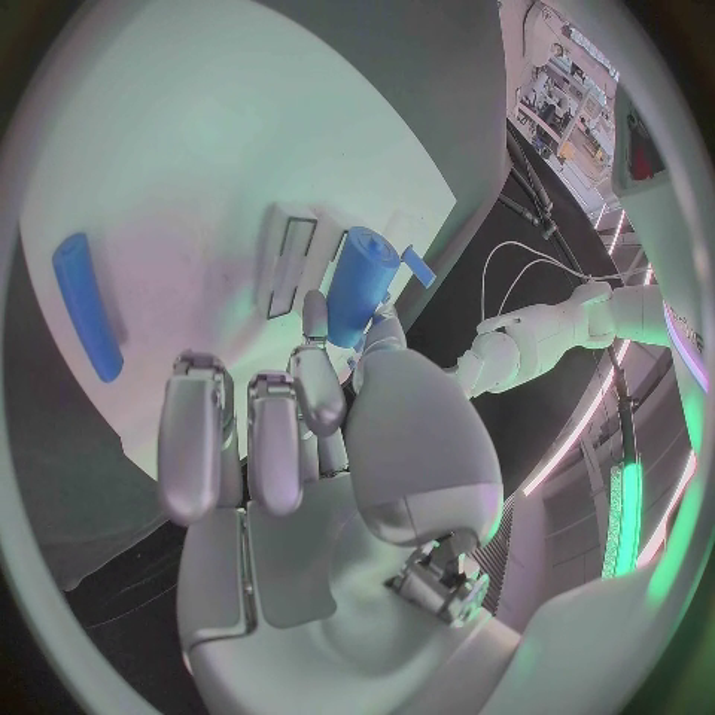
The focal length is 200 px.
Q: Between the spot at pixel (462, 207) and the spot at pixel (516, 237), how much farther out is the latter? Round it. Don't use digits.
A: Twenty centimetres.
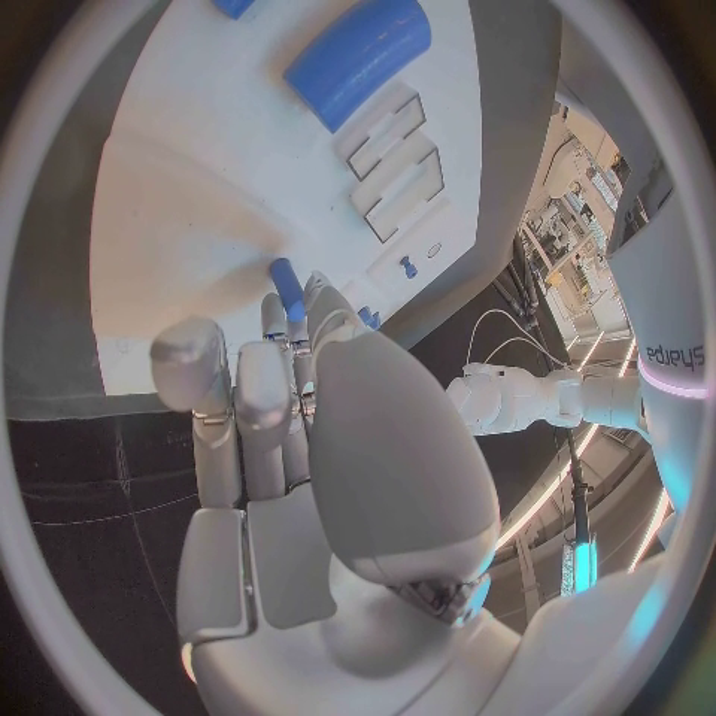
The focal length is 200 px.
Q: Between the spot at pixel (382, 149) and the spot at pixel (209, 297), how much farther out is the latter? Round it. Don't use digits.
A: Three centimetres.
